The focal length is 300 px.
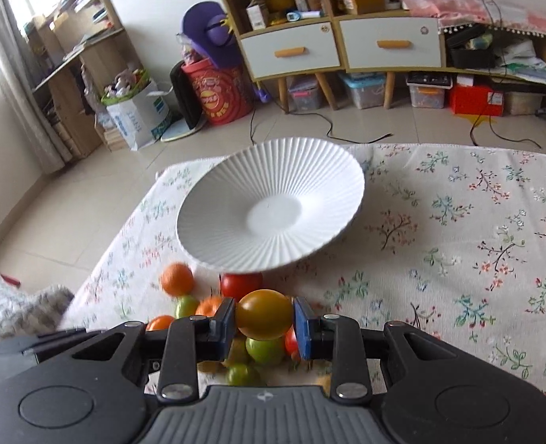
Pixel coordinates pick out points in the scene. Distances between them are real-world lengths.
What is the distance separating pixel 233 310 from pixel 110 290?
0.290 metres

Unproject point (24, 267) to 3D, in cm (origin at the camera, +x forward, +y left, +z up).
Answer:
(107.3, 123.3, -21.1)

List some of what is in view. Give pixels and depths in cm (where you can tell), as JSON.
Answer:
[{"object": "floral cloth", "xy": [465, 224], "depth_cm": 25.6}, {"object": "grey knitted cushion", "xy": [0, 304]}, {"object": "yellow-orange tomato", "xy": [264, 314], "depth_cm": 12.6}, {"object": "white ribbed plate", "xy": [227, 220], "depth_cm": 33.3}]

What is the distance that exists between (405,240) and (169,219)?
0.996ft

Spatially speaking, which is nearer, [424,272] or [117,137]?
[424,272]

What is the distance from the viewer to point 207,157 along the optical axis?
118.7 centimetres

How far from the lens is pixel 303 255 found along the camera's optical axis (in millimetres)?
235

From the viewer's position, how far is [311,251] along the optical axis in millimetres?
235

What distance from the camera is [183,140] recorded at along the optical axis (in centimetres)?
137.5

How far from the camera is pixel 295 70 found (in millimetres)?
1035

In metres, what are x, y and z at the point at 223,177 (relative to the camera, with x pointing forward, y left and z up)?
(0.369, 0.063, 0.057)

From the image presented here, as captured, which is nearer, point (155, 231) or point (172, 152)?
point (155, 231)

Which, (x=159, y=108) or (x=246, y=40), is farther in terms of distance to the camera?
(x=159, y=108)

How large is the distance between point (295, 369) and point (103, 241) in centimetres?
103.2

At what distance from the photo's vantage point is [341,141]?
3.243 feet

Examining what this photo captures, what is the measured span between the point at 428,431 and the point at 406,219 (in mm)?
268

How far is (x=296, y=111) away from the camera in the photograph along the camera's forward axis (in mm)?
1220

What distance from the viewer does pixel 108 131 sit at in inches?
60.53
